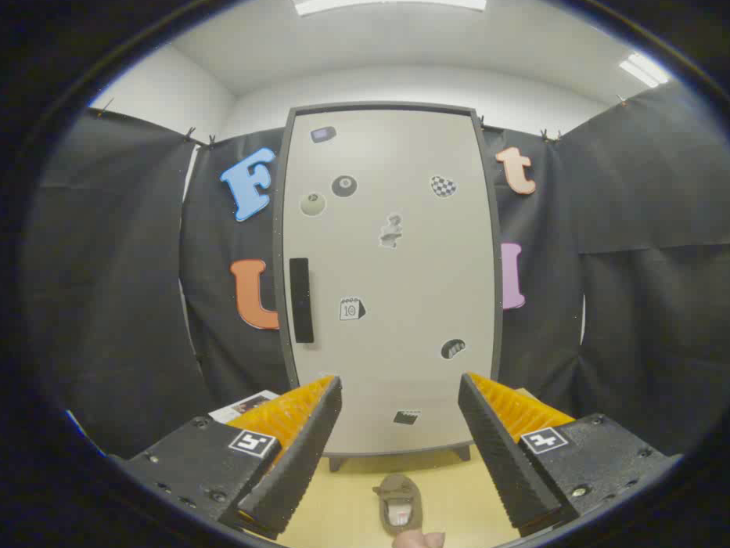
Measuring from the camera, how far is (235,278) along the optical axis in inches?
41.90

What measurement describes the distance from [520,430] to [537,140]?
143.8cm

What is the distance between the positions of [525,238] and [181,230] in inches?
68.80

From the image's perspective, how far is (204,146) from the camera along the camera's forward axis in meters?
1.09

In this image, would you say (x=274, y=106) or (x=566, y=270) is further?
(x=274, y=106)

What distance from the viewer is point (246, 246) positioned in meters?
1.07

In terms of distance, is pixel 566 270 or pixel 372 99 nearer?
pixel 566 270

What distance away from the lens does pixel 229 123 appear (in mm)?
1209

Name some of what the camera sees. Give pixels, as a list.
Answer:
- tall pale-grey shoe cabinet door (388,276)
- long black vertical handle (301,301)
- pale yellow floor (345,503)

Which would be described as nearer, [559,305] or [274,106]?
[559,305]

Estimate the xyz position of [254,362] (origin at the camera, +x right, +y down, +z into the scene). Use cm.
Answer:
(-53.7, 47.6, 104.8)

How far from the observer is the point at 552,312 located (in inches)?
35.76

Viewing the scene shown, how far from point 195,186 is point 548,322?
1995mm

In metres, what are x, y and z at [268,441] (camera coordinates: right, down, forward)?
(-0.037, 0.068, 0.065)

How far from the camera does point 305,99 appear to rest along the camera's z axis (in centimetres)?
118.1

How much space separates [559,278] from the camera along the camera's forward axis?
884mm

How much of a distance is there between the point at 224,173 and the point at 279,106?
2.175 ft

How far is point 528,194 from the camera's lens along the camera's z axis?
3.164ft
